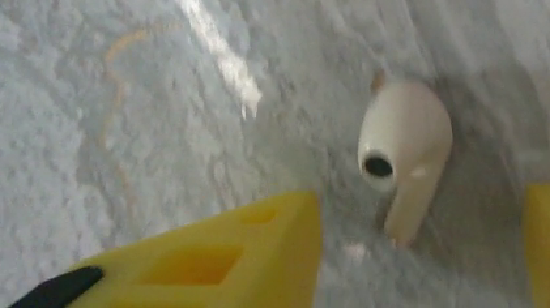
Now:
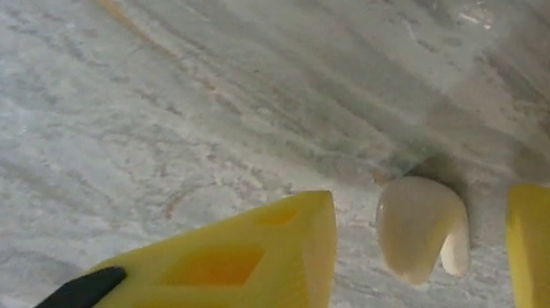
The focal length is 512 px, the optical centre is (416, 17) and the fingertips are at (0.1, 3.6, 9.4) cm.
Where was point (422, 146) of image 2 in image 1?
[443, 59]
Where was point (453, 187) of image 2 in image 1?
[449, 113]
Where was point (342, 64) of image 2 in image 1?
out of view
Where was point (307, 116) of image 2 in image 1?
out of view
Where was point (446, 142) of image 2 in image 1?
[468, 63]
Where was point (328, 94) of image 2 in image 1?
out of view
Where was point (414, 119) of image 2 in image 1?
[453, 21]
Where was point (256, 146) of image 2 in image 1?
out of view
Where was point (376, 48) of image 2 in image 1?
out of view
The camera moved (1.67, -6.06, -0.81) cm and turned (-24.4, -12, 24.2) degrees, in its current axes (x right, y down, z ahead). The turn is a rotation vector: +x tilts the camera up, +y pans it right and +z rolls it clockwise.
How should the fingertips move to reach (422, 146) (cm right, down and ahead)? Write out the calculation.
Match in image 1: (443, 59)
Lens distortion: small
With the camera's turn undone = (443, 59) rotated by (24.4, 12, -24.2) degrees = (524, -204)
Shift in y = -204 - 146 = -350 px
Pixels from centre = -204 - 17 = -221 px
Depth = (focal length × move down - pixels from centre × move ahead) / shift = (512 × (-6.06) - (-221) × (-0.81)) / (-350) = (-3102.72 - 179.01) / (-350) = -3281.73 / (-350) = 9.4 cm
Right of the camera = (x - centre x) × depth / focal length = (422 - 416) × 9.4 / 512 = 0.1 cm
Down from the camera = (y - centre y) × depth / focal length = (146 - 17) × 9.4 / 512 = 2.4 cm
Offset = (right, down, depth) - fingertips = (0.1, 2.4, 9.4) - (0.1, 3.6, 9.4) = (0.0, -1.2, 0.0) cm
Between the fingers? maybe
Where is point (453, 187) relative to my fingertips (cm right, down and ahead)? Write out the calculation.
Match in image 1: (449, 113)
Lens distortion: small
With the camera's turn undone = (449, 113) rotated by (24.4, 12, -24.2) degrees = (551, -151)
Shift in y = -151 - 187 = -338 px
Pixels from centre = -151 - 17 = -168 px
Depth = (focal length × move down - pixels from centre × move ahead) / shift = (512 × (-6.06) - (-168) × (-0.81)) / (-338) = (-3102.72 - 136.08) / (-338) = -3238.8 / (-338) = 9.6 cm
Right of the camera = (x - centre x) × depth / focal length = (453 - 416) × 9.6 / 512 = 0.7 cm
Down from the camera = (y - centre y) × depth / focal length = (187 - 17) × 9.6 / 512 = 3.2 cm
Offset = (right, down, depth) - fingertips = (0.7, 3.2, 9.6) - (0.1, 3.6, 9.4) = (0.6, -0.4, 0.2) cm
Between the fingers? yes
